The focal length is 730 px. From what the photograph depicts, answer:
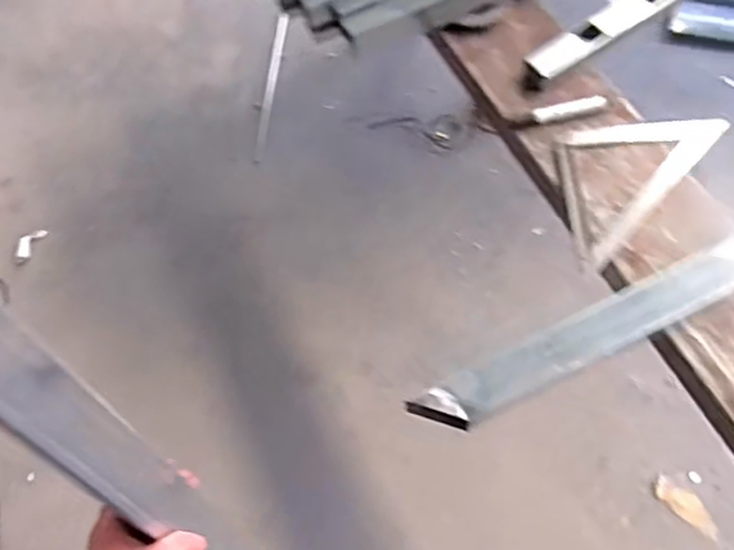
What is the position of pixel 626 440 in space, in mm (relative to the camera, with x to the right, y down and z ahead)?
(528, 338, 1509)

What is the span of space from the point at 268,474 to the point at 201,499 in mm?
147

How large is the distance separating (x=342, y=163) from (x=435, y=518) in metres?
0.90

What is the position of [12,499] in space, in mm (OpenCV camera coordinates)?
(-791, 500, 1563)

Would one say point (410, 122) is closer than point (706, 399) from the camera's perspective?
No

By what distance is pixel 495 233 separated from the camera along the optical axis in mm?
1741

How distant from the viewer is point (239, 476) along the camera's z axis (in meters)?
1.49

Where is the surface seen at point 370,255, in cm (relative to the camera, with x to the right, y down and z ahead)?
(0.8, -4.8, 174.3)

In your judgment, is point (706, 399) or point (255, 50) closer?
point (706, 399)

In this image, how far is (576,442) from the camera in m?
1.50

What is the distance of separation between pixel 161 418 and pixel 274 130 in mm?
878

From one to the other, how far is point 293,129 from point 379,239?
437 millimetres

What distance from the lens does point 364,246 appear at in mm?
1757

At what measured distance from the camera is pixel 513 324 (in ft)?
5.29

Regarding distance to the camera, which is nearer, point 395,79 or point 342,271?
point 342,271

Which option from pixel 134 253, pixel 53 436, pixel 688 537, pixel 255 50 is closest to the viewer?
pixel 53 436

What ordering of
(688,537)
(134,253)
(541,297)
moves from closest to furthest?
(688,537)
(541,297)
(134,253)

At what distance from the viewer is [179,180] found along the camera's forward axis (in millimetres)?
1909

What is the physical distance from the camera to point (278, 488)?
4.907 feet

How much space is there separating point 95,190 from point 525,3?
1266 millimetres

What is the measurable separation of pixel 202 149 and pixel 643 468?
4.432 feet

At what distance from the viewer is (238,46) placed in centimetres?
220.7

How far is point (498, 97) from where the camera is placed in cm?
105.6
